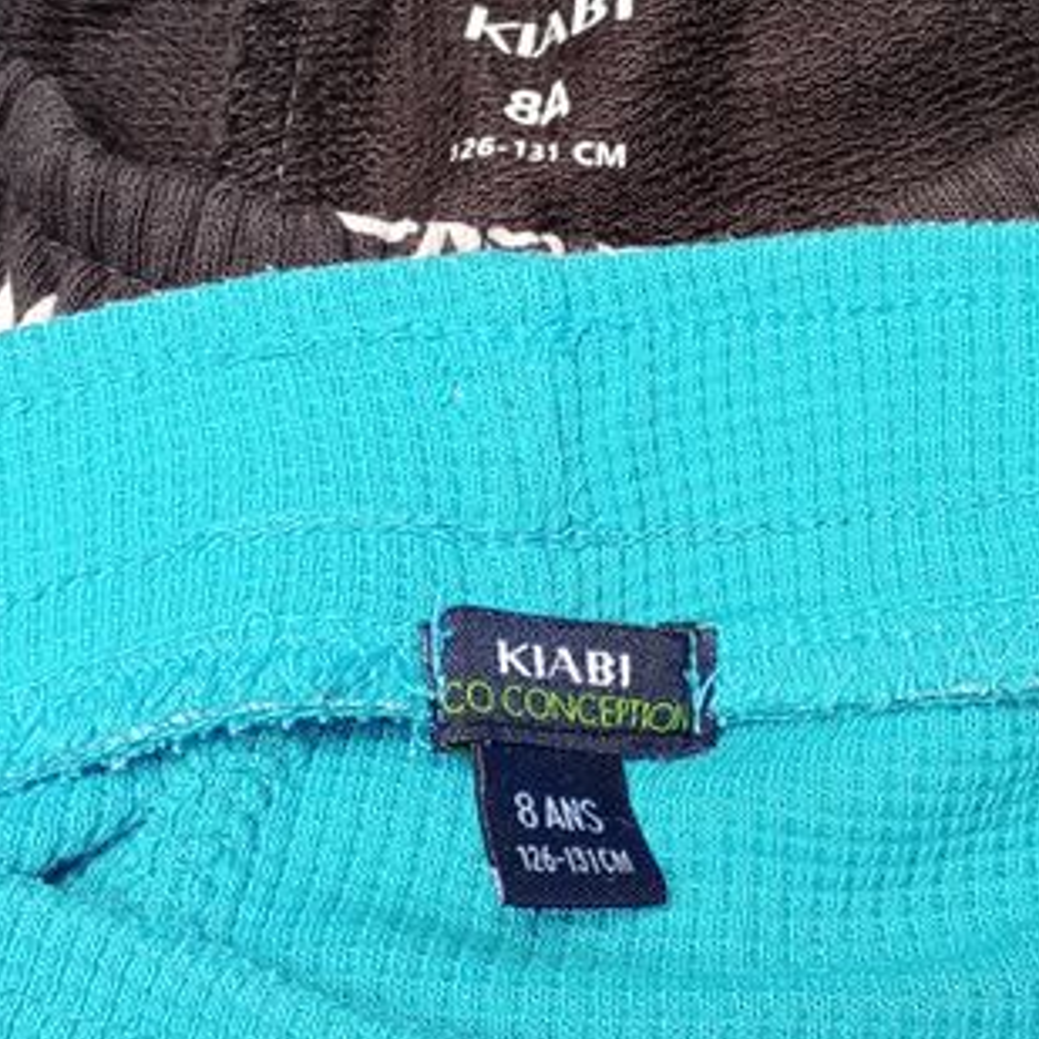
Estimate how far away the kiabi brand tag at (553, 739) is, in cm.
27.8
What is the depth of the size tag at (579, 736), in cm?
27.8
